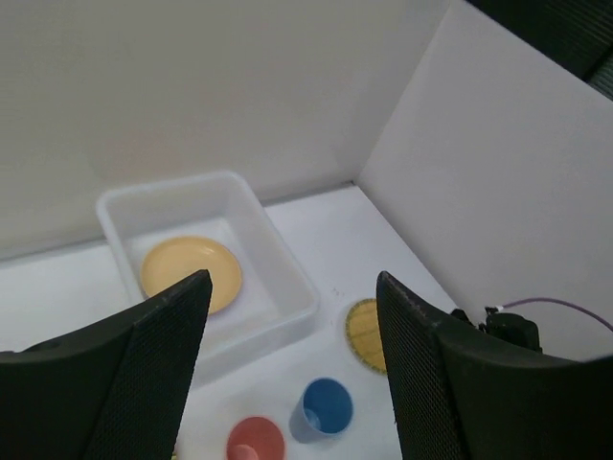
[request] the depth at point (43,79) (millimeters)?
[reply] 517
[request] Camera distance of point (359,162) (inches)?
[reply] 44.7
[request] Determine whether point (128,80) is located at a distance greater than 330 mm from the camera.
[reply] Yes.
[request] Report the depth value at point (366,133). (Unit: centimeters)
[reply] 103.9
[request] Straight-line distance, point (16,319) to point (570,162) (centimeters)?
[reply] 105.2
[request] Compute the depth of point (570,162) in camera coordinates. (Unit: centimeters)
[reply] 71.1
